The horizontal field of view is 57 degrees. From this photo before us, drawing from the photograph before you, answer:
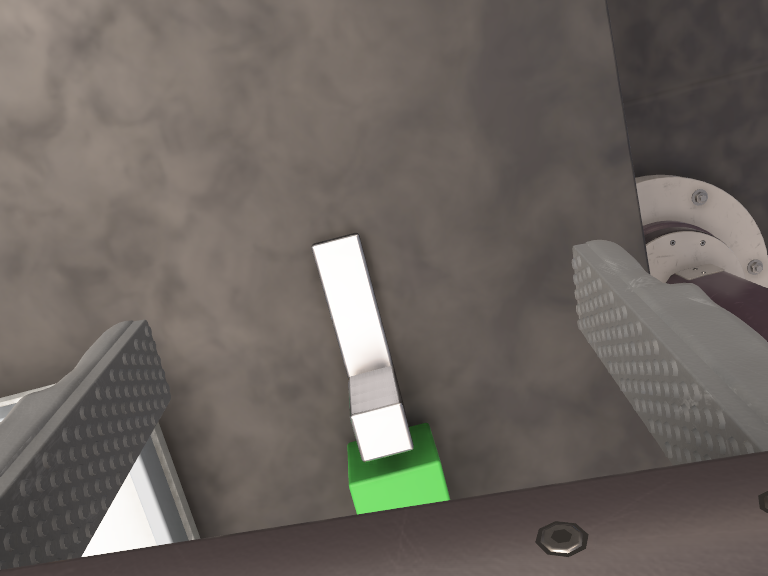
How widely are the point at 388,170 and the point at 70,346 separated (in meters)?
0.201

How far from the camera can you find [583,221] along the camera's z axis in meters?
0.395

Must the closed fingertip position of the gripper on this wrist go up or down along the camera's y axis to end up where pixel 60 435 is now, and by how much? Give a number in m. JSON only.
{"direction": "down", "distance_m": 0.018}

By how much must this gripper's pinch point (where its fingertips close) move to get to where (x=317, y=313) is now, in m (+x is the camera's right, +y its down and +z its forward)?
(-0.032, 0.005, 0.212)

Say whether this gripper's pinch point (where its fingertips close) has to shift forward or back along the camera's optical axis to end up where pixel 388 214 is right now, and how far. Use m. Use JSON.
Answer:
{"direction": "forward", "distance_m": 0.201}

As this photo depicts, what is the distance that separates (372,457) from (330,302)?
88 mm

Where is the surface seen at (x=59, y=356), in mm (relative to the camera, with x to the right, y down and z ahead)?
(-181, 38, 393)

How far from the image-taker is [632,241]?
0.400m

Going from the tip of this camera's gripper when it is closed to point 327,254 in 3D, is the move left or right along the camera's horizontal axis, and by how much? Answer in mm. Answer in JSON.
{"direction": "left", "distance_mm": 26}

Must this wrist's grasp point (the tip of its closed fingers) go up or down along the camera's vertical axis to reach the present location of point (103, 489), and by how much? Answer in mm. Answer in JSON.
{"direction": "down", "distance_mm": 32}

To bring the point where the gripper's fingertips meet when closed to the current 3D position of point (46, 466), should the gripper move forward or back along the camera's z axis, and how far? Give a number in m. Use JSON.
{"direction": "back", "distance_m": 0.059}

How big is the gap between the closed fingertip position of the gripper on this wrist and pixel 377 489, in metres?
0.209

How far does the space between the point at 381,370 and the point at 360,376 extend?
0.040ft

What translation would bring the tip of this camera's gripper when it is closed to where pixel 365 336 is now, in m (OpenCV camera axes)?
(-0.005, 0.018, 0.210)

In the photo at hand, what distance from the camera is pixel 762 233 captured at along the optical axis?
1182 mm

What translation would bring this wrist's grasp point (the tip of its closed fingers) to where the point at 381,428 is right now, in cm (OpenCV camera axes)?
(0.4, 6.0, 16.4)

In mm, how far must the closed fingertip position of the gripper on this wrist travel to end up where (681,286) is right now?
79

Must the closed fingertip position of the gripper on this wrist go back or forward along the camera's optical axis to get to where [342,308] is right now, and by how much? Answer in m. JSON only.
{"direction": "forward", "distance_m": 0.205}

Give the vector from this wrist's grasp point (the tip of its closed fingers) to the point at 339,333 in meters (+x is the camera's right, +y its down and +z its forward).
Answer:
(-0.020, 0.016, 0.208)

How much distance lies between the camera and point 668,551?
2.44 inches
